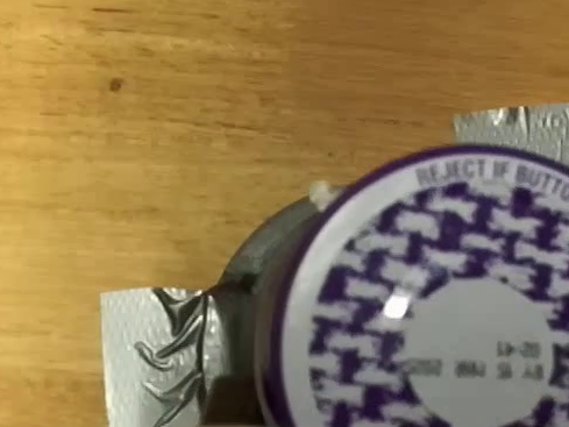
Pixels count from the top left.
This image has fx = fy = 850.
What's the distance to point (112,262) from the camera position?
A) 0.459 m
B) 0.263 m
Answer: B) 0.263 m
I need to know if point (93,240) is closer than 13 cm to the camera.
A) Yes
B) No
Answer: B) No
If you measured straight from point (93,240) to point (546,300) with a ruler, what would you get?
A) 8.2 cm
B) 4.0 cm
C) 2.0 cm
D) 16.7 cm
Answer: D) 16.7 cm
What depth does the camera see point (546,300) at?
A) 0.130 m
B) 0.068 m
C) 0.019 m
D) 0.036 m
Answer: A) 0.130 m
